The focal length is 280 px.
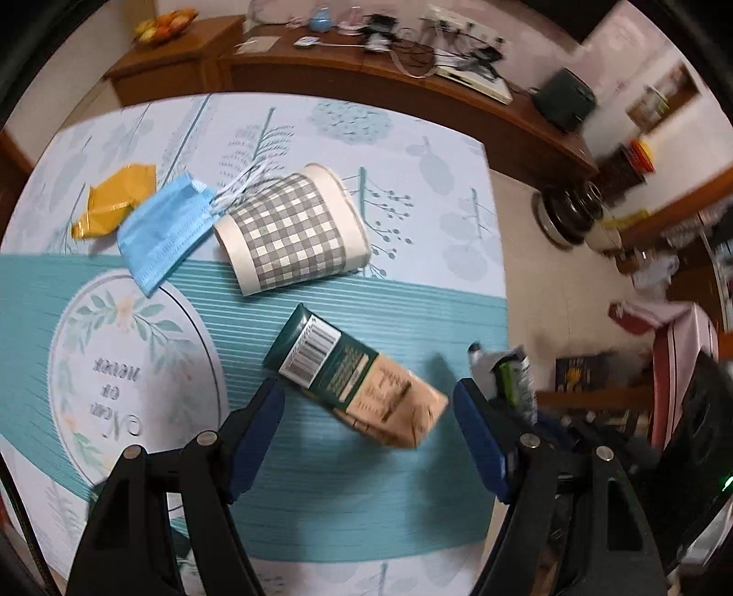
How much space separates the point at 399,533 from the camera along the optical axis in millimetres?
164

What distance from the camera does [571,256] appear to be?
1187mm

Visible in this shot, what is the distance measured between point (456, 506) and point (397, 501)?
5.4 cm

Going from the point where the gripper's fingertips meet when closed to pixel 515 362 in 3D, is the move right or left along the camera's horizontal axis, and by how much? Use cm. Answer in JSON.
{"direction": "right", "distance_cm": 7.8}

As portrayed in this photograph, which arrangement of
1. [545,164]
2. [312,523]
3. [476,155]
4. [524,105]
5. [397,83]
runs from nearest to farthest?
[312,523] < [476,155] < [397,83] < [524,105] < [545,164]

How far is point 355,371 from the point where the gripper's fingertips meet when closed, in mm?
17

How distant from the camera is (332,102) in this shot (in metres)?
0.243

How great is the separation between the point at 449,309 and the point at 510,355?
8.5 cm

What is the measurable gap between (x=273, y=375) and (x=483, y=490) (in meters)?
0.193

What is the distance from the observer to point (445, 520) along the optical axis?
17.4 centimetres

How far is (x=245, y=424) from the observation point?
3.27 inches

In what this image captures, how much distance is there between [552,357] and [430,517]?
3.692 ft

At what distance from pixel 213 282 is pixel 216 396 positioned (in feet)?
0.260

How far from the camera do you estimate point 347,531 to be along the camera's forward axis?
0.158 m

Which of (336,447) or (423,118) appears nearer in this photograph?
(336,447)

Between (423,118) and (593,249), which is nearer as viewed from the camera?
(423,118)

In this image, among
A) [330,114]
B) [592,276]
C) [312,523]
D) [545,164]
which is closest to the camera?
[312,523]

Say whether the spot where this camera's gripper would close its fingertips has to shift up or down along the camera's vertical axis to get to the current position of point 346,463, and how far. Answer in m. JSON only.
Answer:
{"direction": "down", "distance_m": 0.069}

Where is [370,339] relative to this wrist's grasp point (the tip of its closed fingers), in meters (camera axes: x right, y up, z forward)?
(0.004, 0.015, 0.064)

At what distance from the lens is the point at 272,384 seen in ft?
0.357

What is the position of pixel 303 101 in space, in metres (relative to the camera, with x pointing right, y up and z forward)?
(-0.066, 0.224, 0.237)

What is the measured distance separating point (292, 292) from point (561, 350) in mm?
1264

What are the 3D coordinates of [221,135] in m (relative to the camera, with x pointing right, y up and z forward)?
(-0.139, 0.169, 0.208)

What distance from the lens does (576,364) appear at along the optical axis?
0.894 m

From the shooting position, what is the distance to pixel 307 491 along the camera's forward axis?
0.161 meters

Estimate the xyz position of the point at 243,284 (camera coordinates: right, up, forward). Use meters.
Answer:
(-0.068, 0.014, 0.146)
